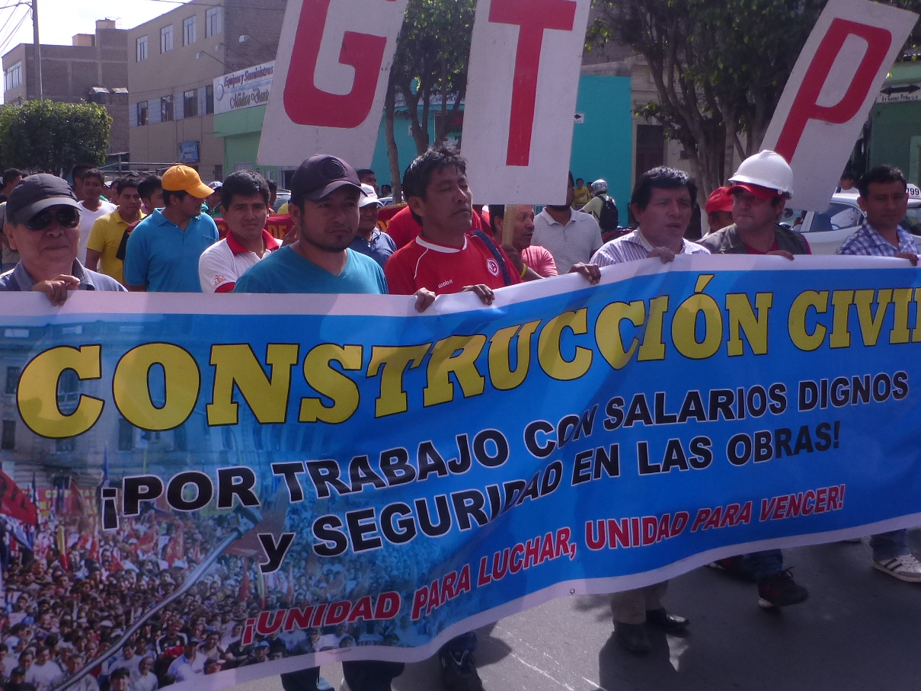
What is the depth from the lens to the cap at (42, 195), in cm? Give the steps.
Edges: (5, 220), (77, 201)
Real size across the view ≈ 18.9 cm
Apparent size = √((77 - 5)² + (220 - 201)²) = 74 px
Focal length ≈ 1080 px
Depth = focal length × real size / apparent size = 1080 × 18.9 / 74 = 275.8 cm
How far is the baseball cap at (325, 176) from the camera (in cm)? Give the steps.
Edges: (290, 191), (356, 171)
Real size across the view ≈ 19.4 cm
Apparent size = √((356 - 290)² + (191 - 171)²) = 69 px
Depth = focal length × real size / apparent size = 1080 × 19.4 / 69 = 303.7 cm
